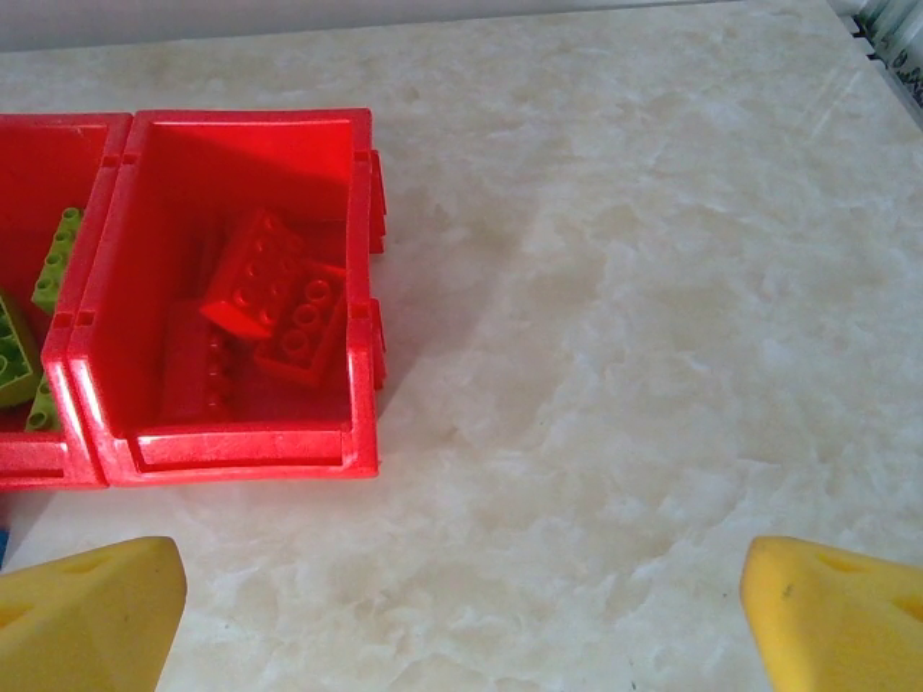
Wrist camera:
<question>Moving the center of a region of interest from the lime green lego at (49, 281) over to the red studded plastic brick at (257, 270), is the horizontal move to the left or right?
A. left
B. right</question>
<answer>B.</answer>
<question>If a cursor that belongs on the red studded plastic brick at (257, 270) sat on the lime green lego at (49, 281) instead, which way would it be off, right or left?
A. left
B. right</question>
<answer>A.</answer>
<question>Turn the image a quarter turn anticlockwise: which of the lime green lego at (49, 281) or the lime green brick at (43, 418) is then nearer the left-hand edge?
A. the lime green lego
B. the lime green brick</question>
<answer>A.</answer>
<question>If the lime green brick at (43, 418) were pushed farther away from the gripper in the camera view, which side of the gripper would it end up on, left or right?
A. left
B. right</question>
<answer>A.</answer>
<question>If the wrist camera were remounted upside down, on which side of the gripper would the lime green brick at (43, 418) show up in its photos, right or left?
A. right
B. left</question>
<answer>A.</answer>
